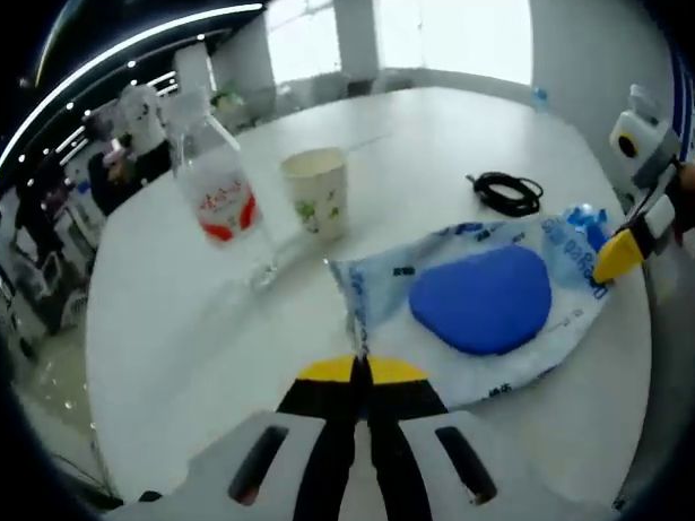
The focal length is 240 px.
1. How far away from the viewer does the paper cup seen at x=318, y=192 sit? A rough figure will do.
The paper cup seen at x=318, y=192 sits about 199mm away.
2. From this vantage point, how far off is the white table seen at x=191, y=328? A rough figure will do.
It's 183mm away.
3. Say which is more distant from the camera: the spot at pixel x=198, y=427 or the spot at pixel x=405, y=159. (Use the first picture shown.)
The spot at pixel x=405, y=159 is further away.
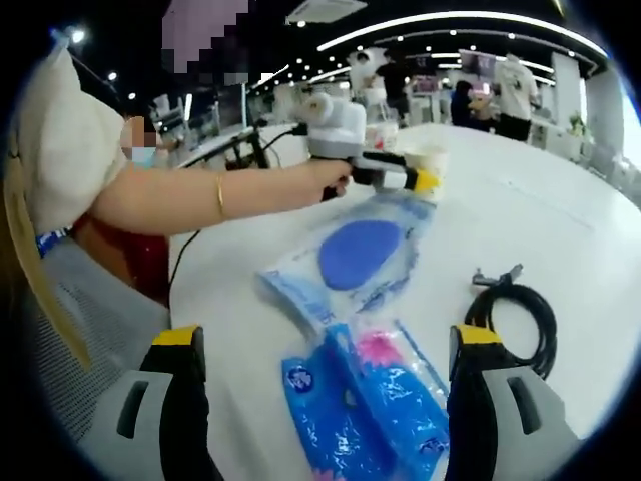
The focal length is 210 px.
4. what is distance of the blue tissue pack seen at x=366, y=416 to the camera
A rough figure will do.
89mm, roughly.
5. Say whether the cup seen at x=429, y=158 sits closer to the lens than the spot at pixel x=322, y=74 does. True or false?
true
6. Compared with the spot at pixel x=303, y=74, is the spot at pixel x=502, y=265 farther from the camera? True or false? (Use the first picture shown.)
false
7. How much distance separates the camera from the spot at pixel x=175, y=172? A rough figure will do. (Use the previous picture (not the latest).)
Depth: 124mm.
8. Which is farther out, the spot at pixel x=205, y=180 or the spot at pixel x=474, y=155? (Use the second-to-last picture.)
The spot at pixel x=474, y=155, it's more distant.
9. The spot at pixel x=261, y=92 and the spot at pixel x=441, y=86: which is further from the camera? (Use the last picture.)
The spot at pixel x=261, y=92 lies farther out.
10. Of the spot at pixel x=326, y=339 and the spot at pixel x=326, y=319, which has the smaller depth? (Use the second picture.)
The spot at pixel x=326, y=339 is in front.
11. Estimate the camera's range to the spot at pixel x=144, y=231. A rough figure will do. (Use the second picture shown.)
Estimated at 184mm.
